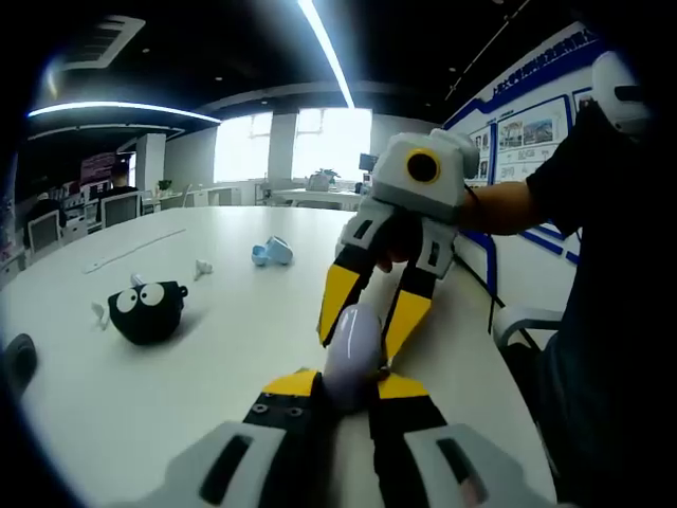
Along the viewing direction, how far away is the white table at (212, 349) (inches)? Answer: ~5.1 inches.
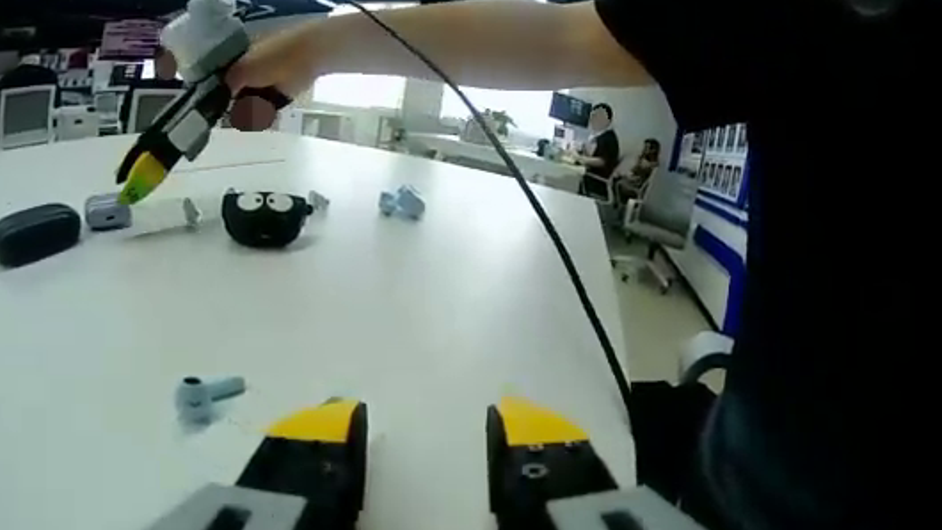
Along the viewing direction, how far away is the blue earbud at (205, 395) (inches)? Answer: ~4.4 inches.
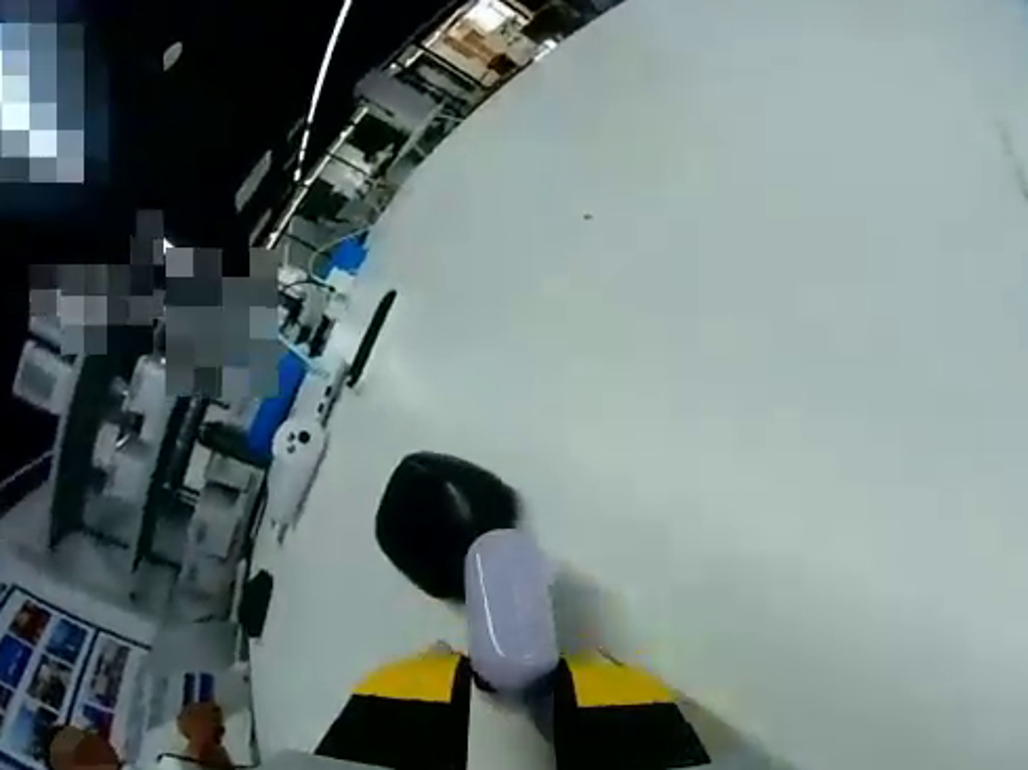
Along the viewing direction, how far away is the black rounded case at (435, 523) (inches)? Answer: ~6.5 inches.
